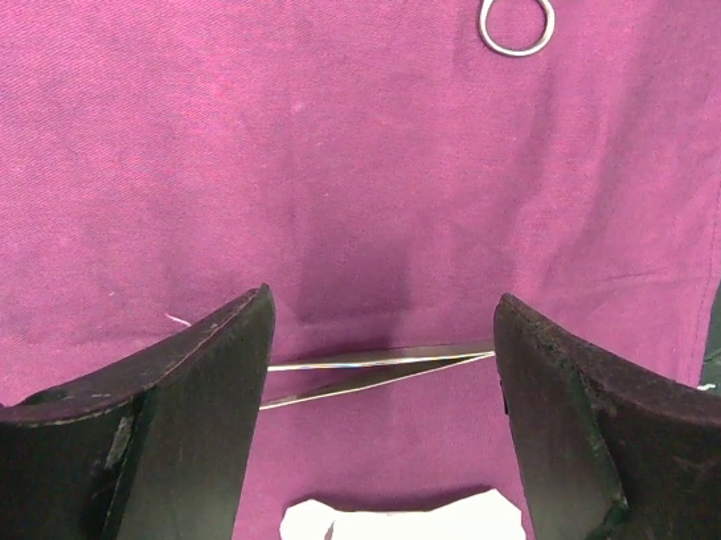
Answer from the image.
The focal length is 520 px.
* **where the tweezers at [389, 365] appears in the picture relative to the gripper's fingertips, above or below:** below
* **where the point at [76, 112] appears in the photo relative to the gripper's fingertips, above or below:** above
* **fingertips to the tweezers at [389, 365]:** 6.7 cm
